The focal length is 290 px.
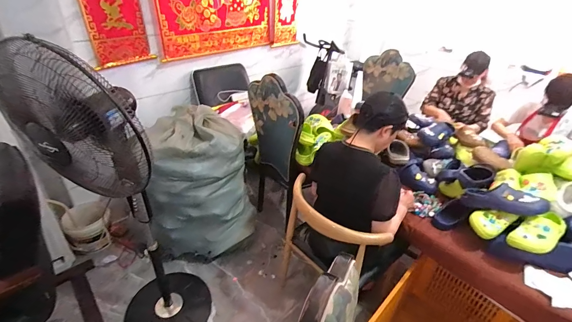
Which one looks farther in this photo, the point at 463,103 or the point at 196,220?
the point at 463,103

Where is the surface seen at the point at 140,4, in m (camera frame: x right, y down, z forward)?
(-0.923, -0.989, 1.863)

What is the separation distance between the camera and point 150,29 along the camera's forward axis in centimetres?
197.4

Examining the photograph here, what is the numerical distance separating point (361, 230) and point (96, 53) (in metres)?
1.814

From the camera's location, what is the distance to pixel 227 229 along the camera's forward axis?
188.4 centimetres

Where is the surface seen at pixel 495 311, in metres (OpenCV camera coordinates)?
(1.147, 0.824, 1.611)

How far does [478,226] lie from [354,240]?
0.531m

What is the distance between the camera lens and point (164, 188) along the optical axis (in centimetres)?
148.4

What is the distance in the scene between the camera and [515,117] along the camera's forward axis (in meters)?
2.241

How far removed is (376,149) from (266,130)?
820 mm

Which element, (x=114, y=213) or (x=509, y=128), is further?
(x=509, y=128)

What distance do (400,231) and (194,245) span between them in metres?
1.215

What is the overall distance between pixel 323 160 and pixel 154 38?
148.8 centimetres

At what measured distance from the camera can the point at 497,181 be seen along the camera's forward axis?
4.858 feet

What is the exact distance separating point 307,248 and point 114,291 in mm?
1174

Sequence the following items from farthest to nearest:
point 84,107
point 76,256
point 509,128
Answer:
point 509,128, point 76,256, point 84,107

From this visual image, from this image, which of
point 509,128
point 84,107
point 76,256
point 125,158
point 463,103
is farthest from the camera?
point 463,103

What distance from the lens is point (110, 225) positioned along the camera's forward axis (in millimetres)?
1961

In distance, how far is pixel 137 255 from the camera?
1.861 metres

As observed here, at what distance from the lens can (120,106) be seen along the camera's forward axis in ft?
2.346

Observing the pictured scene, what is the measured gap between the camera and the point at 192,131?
1.635m

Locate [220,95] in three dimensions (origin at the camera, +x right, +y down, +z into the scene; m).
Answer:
(-0.564, -0.564, 2.536)

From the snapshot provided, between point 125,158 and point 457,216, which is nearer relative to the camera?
point 125,158
